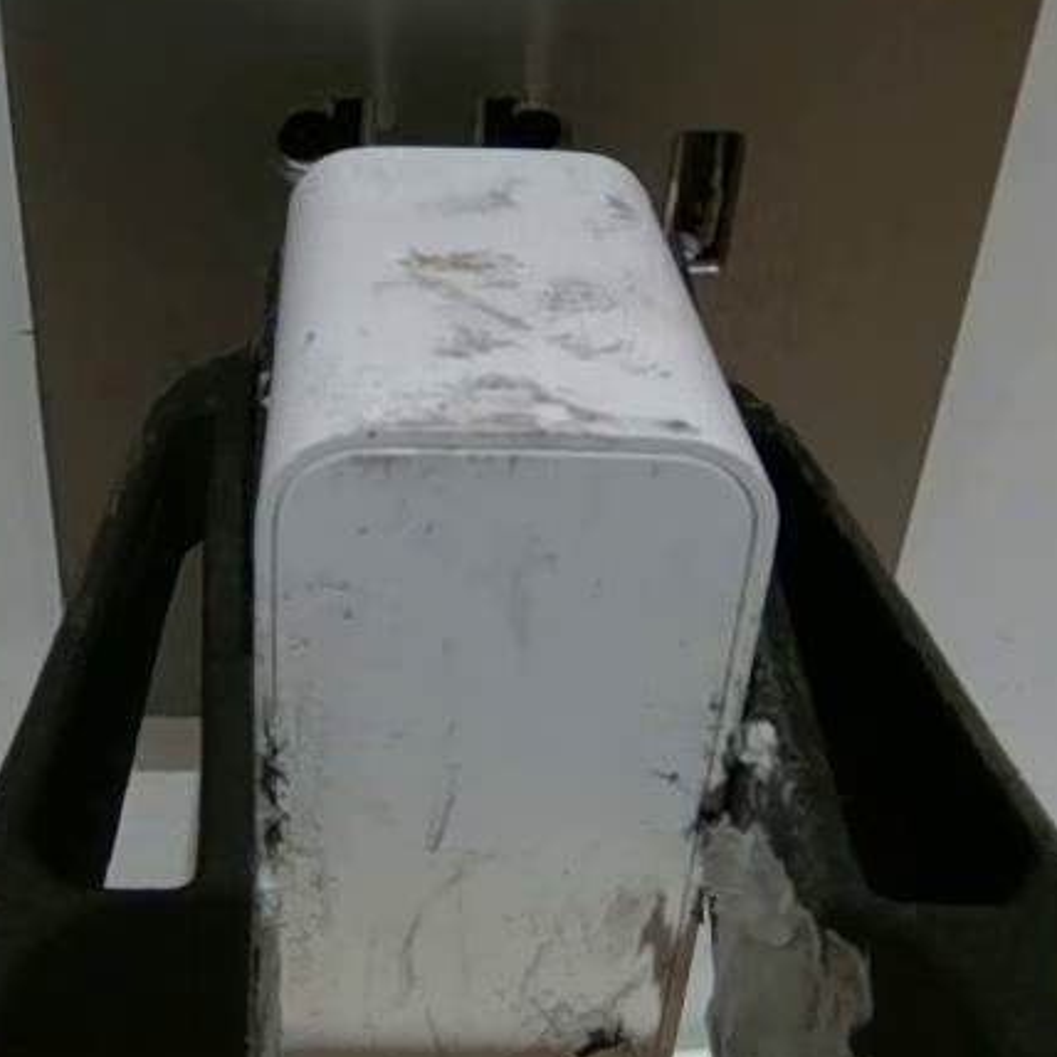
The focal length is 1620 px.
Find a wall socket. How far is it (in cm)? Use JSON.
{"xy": [868, 213], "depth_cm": 15.1}
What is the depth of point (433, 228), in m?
0.112
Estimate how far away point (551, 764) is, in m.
0.100
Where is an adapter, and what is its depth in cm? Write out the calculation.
Position in the image: (505, 630)
Edges: (255, 634), (759, 634)
Size in the image = 759 - 255 = 504 px
True size ≈ 3.0 cm
Depth = focal length * true size / size in the image = 1620 * 3.0 / 504 = 9.6 cm
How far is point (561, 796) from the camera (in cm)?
10.2
